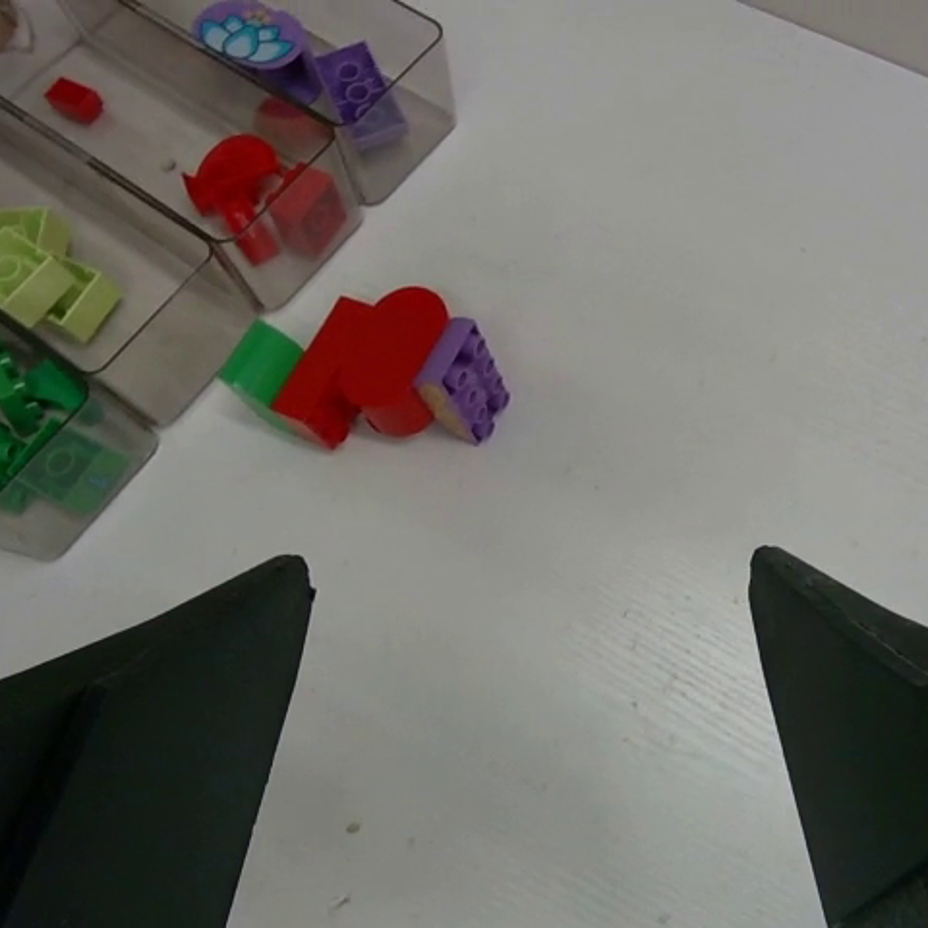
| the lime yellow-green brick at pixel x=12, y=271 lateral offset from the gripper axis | 244mm to the left |
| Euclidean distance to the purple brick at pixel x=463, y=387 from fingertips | 181mm |
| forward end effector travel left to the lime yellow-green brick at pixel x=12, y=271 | 215mm |
